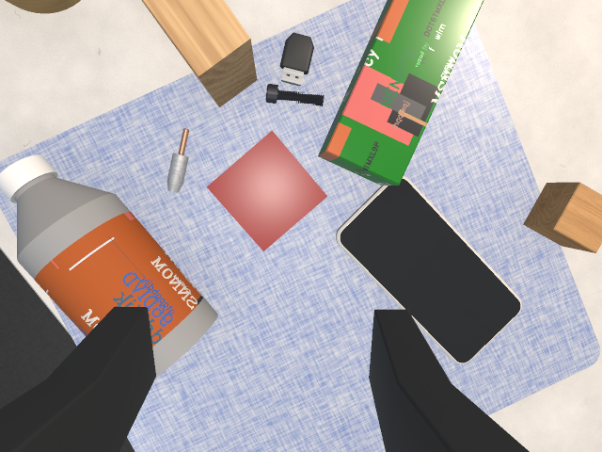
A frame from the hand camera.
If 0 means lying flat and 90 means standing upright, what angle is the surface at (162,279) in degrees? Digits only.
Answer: 59
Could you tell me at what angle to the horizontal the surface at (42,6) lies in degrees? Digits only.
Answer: 86
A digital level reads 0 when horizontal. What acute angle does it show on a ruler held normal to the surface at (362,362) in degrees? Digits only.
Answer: 90
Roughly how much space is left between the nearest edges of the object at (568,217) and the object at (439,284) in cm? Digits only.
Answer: 4.0
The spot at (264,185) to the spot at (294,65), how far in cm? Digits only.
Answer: 8.4
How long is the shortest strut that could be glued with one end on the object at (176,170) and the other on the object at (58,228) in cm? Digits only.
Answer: 2.8
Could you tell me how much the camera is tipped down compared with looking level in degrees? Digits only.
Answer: 83
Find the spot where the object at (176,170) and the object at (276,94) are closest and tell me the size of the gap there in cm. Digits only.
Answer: 5.6
